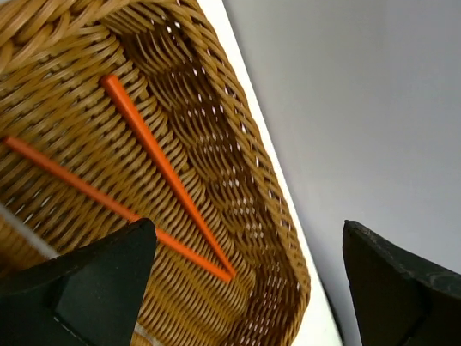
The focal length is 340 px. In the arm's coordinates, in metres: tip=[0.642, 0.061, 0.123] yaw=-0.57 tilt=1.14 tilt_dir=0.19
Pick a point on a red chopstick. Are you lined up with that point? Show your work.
Red chopstick: pixel (112, 85)
Spot straight below the gripper: (122, 200)
Error right in the image ≈ -0.006 m
Error up in the image ≈ 0.064 m
Image right, in the arm's axes = (cos(yaw), sin(yaw)) = (cos(-0.57), sin(-0.57)) = (0.842, -0.540)
Image up, in the arm's axes = (-sin(yaw), cos(yaw)) = (0.540, 0.842)
Move = error right × image right + error up × image up = -0.006 × (0.842, -0.540) + 0.064 × (0.540, 0.842) = (0.030, 0.057) m
Target = tip + move = (0.642, 0.061) + (0.030, 0.057) = (0.672, 0.118) m
Length of the move = √(0.030² + 0.057²) = 0.064 m
Lined up (within 0.02 m)? 0.064 ≥ 0.02, so no
